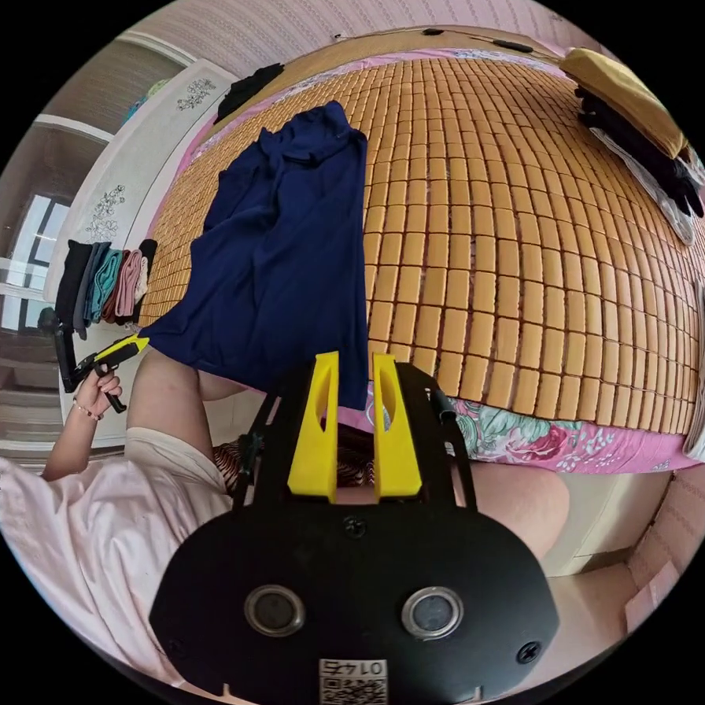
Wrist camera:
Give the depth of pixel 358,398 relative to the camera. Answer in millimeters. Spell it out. one hundred eighty-one millimetres
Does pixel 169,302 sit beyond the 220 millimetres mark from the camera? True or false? true
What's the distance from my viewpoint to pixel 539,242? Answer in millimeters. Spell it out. one hundred twenty-four millimetres
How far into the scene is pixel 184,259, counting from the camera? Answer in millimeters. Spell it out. three hundred fifty millimetres
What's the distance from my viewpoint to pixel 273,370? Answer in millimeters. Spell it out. two hundred twenty-one millimetres
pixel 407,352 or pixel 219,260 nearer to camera pixel 407,352
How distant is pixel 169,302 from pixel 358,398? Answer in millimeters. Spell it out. four hundred forty-two millimetres
